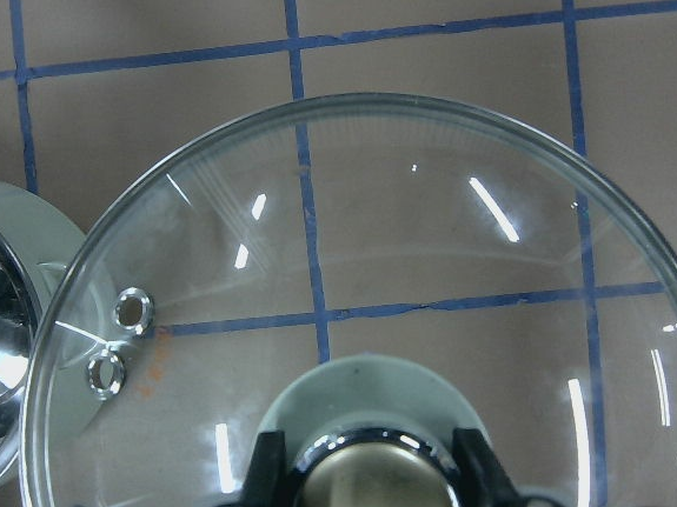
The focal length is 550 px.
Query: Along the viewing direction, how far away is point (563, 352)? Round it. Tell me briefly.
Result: Approximately 48 centimetres.
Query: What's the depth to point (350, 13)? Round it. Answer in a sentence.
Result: The camera is 47 centimetres from point (350, 13).
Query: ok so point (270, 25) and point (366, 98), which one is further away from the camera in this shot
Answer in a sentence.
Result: Point (270, 25) is the more distant one.
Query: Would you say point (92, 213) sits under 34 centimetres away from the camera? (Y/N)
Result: N
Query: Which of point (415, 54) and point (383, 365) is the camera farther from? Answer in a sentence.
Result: Point (415, 54) is the more distant one.
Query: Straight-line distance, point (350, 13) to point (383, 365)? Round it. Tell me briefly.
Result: Best guess: 39 centimetres.
